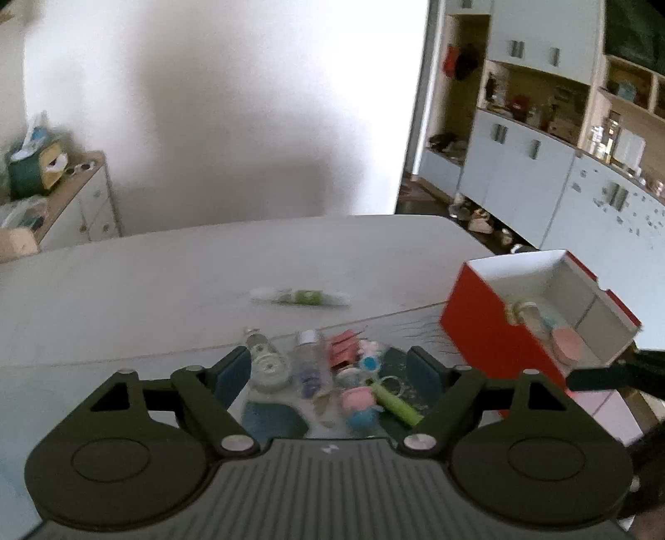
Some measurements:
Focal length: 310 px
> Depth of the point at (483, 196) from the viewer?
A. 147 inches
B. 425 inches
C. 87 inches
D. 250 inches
C
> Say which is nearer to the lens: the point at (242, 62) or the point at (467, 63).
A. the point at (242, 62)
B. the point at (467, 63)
A
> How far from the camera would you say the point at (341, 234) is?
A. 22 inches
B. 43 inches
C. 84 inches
A
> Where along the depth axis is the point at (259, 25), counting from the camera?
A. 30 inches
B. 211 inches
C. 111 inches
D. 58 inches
A
